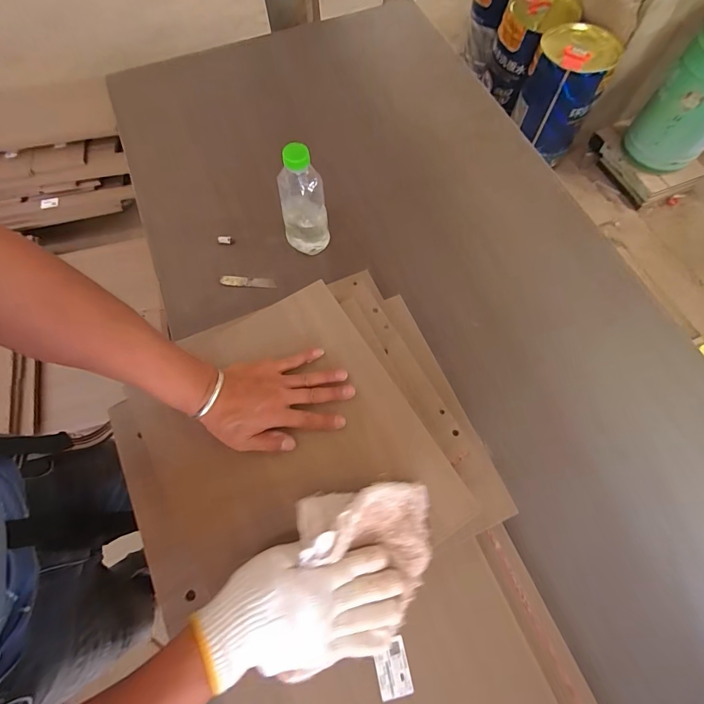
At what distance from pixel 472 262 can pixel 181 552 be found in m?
0.651

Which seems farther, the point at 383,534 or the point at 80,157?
the point at 80,157

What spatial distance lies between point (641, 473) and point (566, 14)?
1691mm

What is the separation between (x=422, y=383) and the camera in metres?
0.537

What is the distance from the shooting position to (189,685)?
320 mm

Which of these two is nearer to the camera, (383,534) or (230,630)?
(230,630)

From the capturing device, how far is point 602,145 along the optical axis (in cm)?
152.3

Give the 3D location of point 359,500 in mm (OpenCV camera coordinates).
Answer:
(8, 148, 384)

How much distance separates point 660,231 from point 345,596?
176.4cm

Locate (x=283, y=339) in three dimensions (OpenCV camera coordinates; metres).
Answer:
(-0.096, -0.017, 0.526)

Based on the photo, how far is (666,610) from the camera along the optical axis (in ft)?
1.883

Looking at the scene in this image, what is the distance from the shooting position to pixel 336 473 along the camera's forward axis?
45.6cm

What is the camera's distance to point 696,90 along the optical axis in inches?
46.83

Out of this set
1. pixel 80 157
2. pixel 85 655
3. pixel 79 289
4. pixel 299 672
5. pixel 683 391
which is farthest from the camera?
pixel 80 157

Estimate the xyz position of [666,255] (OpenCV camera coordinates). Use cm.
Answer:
(120.7, -37.2, 144.1)

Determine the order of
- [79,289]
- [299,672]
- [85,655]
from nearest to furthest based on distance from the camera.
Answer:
[79,289], [299,672], [85,655]

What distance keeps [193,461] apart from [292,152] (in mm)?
449

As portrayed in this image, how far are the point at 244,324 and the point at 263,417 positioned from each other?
158 millimetres

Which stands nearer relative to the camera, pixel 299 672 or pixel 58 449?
pixel 299 672

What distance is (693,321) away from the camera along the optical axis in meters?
1.348

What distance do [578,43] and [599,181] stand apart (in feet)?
1.642

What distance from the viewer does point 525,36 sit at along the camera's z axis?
1.310m

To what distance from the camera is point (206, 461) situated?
18.49 inches
